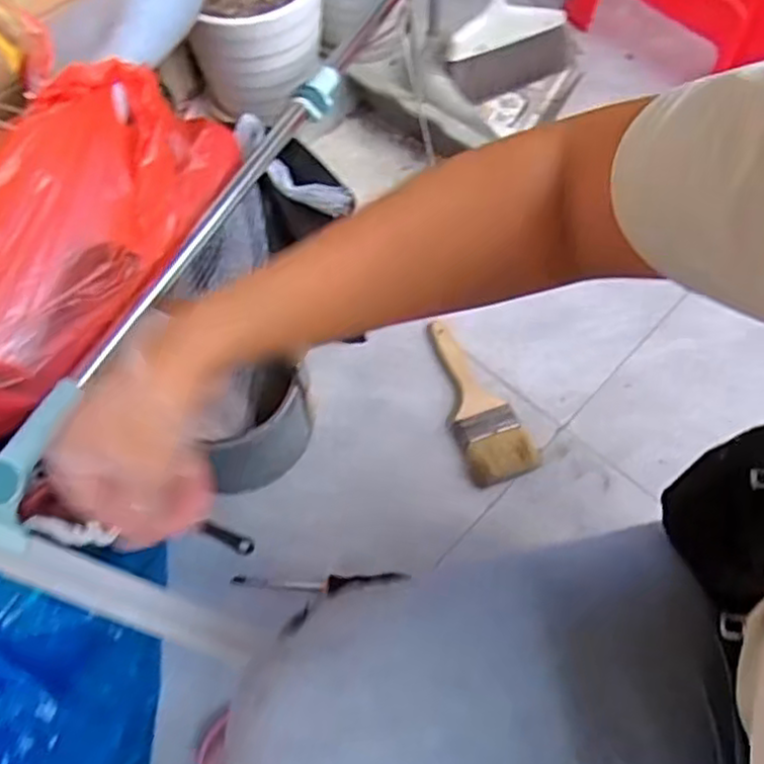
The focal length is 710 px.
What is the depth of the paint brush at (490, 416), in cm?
84.0
